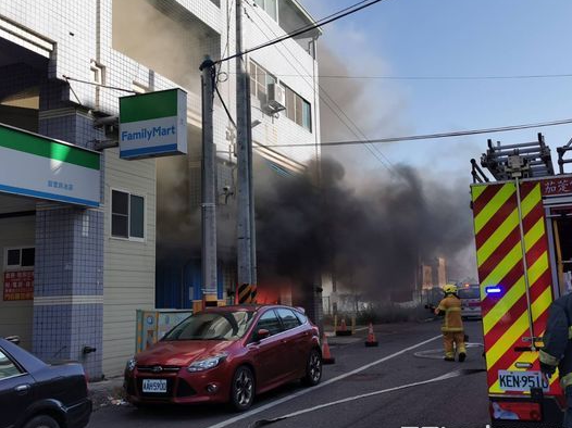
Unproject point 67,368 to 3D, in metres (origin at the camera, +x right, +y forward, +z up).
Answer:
(-1.91, 5.16, -1.36)

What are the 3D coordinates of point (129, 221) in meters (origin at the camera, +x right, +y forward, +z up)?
(-3.11, 11.77, -0.14)

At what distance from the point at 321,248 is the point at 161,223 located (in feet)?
21.9

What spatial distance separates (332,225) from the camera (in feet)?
67.4

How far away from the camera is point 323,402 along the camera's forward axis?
7.63m

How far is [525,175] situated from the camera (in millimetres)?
4703

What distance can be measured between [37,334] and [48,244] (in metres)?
1.55

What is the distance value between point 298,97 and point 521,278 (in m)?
17.6

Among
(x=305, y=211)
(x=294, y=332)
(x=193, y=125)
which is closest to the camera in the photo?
(x=294, y=332)

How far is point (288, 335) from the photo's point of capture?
857 centimetres

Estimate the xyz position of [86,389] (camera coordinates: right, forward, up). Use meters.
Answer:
(-1.81, 5.36, -1.60)

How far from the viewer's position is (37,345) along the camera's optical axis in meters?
10.1

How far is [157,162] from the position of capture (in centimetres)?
1461

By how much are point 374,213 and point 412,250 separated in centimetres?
281

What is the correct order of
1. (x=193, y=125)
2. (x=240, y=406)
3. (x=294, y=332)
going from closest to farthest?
(x=240, y=406) → (x=294, y=332) → (x=193, y=125)

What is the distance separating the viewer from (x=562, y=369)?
13.0 ft

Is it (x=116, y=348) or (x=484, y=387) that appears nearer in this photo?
(x=484, y=387)

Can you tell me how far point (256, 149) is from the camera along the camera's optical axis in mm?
17672

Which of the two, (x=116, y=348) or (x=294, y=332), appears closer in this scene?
(x=294, y=332)

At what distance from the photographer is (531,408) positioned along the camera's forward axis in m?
4.29

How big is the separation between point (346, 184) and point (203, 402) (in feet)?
52.7

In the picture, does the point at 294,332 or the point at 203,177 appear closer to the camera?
the point at 294,332

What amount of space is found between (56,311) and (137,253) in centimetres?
223
